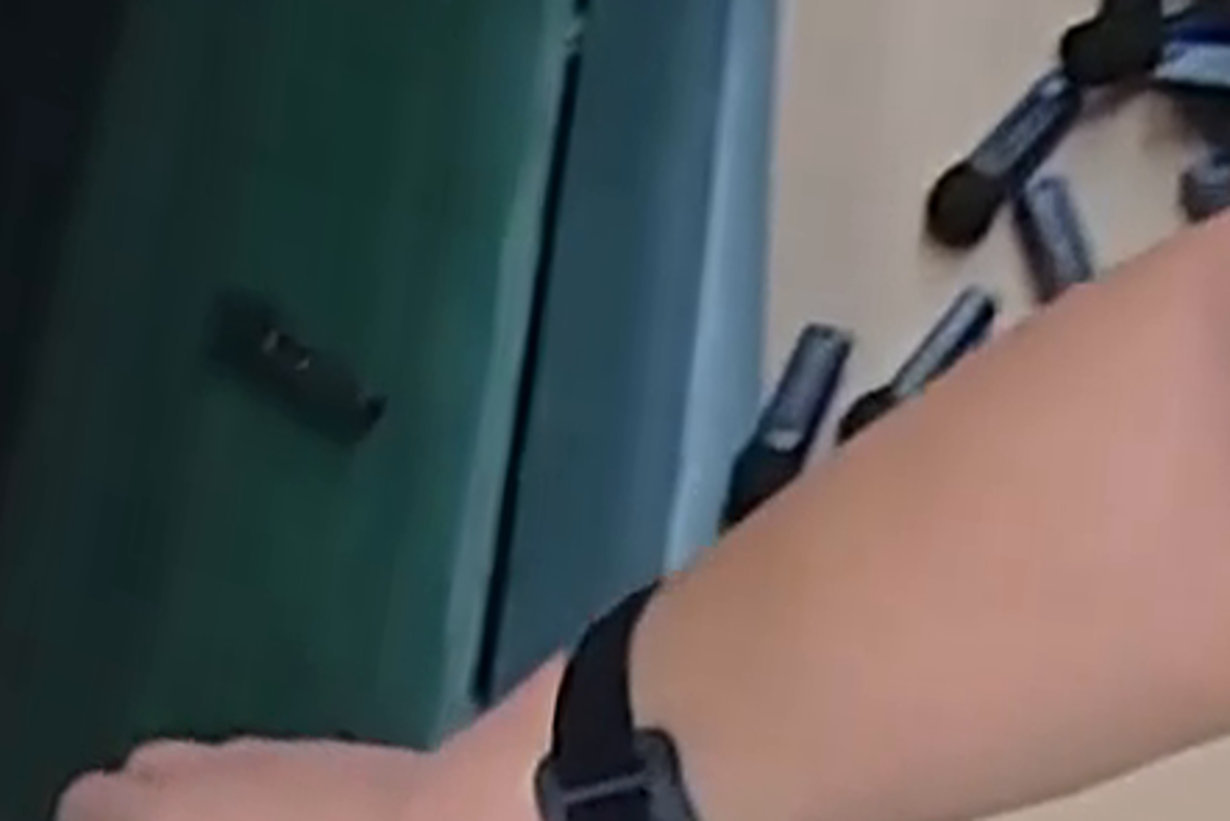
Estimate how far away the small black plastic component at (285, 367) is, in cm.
68.0
